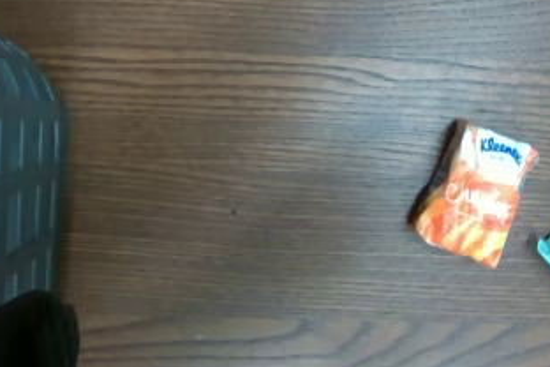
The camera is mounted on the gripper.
Width of the orange tissue pack seen at (x=473, y=193) please.
=> 2.0 in
Tell me the distance from the viewpoint to the orange tissue pack seen at (x=473, y=193).
=> 12.8 in
The orange tissue pack seen at (x=473, y=193): how long?
=> 2.8 in
